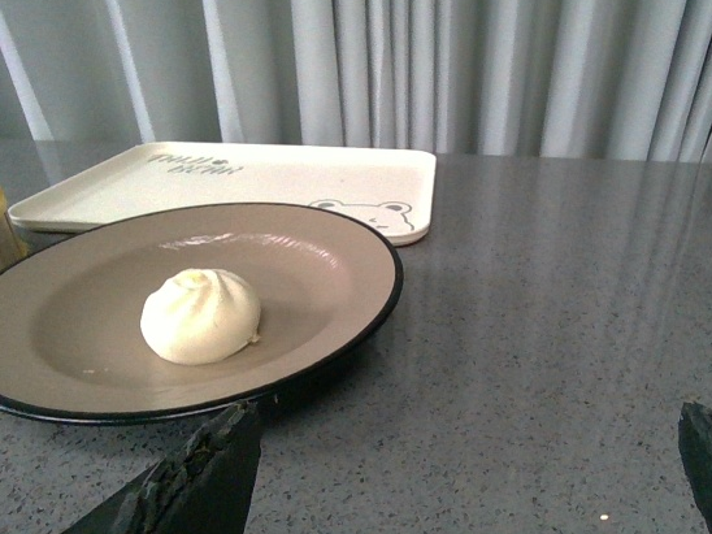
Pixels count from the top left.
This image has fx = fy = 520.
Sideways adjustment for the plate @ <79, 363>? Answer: left by 17.6 cm
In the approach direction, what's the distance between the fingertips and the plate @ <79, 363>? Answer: approx. 12.9 cm
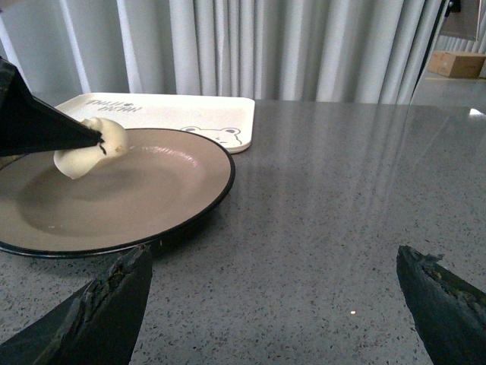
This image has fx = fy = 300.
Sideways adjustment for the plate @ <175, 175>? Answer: left by 8.5 cm
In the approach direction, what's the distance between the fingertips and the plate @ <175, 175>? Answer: approx. 22.3 cm
